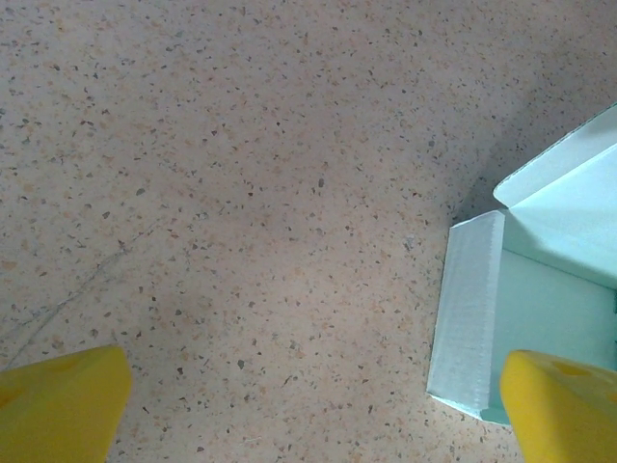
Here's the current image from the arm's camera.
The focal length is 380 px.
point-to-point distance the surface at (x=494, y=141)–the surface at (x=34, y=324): 11.4 inches
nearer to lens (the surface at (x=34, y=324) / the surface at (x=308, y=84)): the surface at (x=34, y=324)
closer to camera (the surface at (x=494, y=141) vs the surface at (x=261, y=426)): the surface at (x=261, y=426)
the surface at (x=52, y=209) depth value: 6.7 inches
